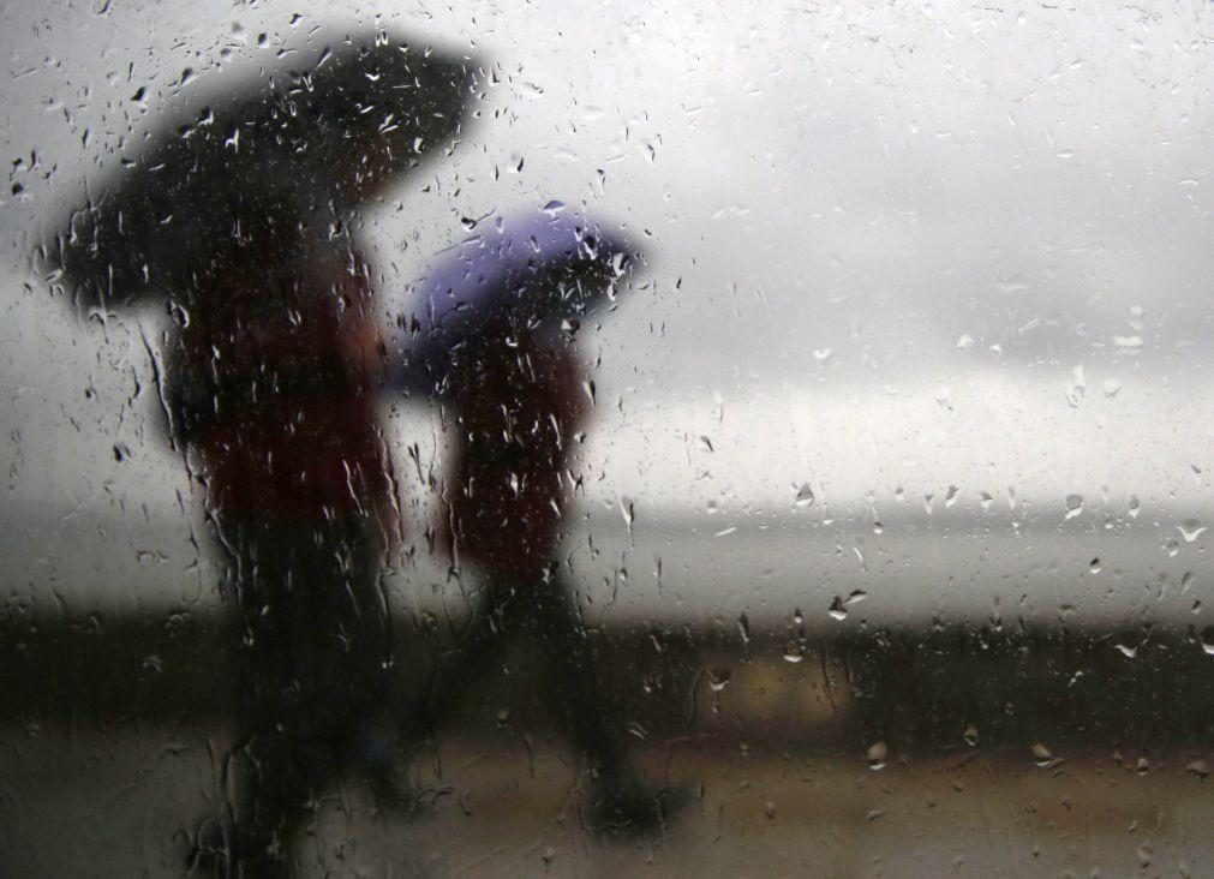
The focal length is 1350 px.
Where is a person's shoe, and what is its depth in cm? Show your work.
Position in the image: (637, 807)
Edge pixels: (591, 812), (689, 801)
Apparent size = sqrt((689 - 591)**2 + (812 - 801)**2) = 99 px
Actual size ~ 24.8 cm
Distance from the camera = focal length * actual size / apparent size = 1350 * 24.8 / 99 = 338.2 cm
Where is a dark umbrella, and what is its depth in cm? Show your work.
Position in the image: (258, 162)
Edge pixels: (51, 276), (459, 58)
Apparent size = sqrt((459 - 51)**2 + (276 - 58)**2) = 463 px
Actual size ~ 121.6 cm
Distance from the camera = focal length * actual size / apparent size = 1350 * 121.6 / 463 = 354.6 cm
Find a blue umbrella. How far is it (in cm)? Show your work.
Position in the image: (508, 292)
Edge pixels: (389, 376), (620, 231)
Apparent size = sqrt((620 - 389)**2 + (376 - 231)**2) = 273 px
Actual size ~ 70.3 cm
Distance from the camera = focal length * actual size / apparent size = 1350 * 70.3 / 273 = 347.6 cm
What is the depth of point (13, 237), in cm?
357.1
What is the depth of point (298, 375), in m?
3.492
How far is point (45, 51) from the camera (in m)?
3.609
